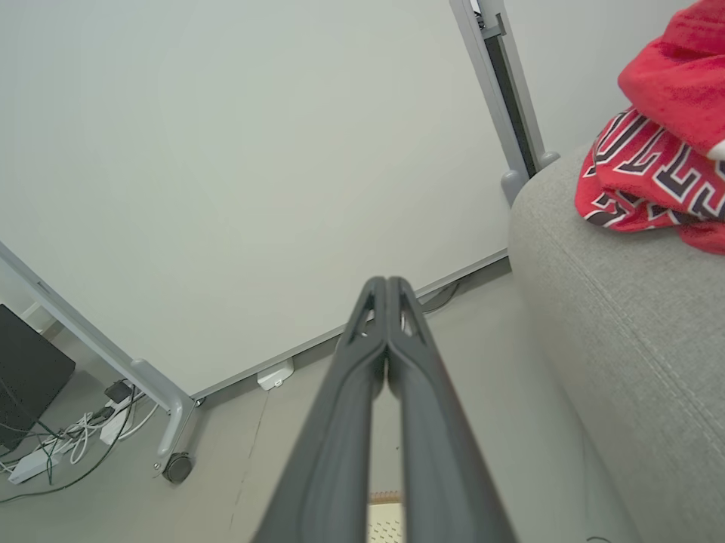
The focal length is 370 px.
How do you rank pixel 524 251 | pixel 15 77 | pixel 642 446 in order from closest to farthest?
pixel 642 446, pixel 524 251, pixel 15 77

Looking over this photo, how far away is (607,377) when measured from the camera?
0.829 ft

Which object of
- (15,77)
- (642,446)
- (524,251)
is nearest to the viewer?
(642,446)

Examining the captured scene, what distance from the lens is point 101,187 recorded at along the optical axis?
2.341 ft

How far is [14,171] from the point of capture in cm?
69.4

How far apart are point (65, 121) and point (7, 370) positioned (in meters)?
1.66

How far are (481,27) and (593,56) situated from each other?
205 millimetres

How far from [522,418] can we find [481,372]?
0.12 meters

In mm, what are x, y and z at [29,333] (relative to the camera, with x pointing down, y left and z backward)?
(307, 1637, -1875)

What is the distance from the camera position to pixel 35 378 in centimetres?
180.5

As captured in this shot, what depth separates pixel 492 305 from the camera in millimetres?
804

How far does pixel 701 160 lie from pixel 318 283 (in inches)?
27.73

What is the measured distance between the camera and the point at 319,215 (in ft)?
2.46

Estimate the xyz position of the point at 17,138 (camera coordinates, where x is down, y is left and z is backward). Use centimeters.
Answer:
(-23.5, 60.8, -66.4)

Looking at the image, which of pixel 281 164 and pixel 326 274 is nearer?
pixel 281 164

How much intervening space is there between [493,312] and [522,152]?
33.5 centimetres

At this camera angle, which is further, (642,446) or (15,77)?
(15,77)

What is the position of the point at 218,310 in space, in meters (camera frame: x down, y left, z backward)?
(0.089, 0.327, -0.865)

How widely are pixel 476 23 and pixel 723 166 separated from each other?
1.692 feet

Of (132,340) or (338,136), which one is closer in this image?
(338,136)

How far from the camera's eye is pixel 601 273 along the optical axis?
0.28 meters

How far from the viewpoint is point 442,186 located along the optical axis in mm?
724

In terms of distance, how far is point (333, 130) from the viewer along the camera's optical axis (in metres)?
0.67
